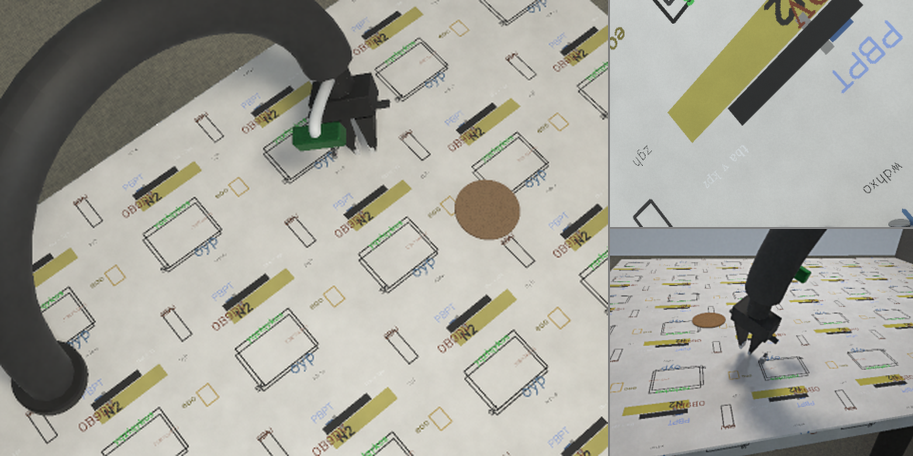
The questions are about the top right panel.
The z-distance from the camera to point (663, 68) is 191 millimetres.
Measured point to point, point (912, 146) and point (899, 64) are 31 millimetres apart.
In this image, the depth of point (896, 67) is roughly 150 millimetres.
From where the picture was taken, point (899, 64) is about 149 millimetres away.
